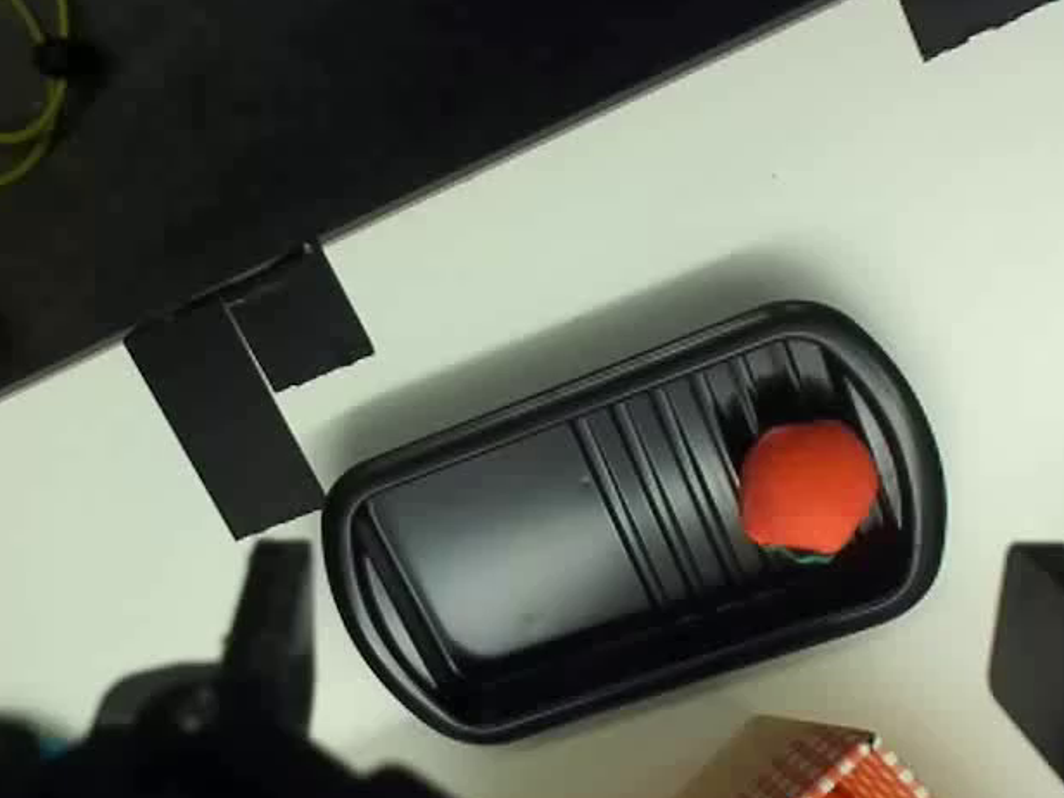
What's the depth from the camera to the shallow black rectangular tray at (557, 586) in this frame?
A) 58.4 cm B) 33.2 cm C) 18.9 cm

A)

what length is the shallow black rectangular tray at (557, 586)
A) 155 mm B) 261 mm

B)

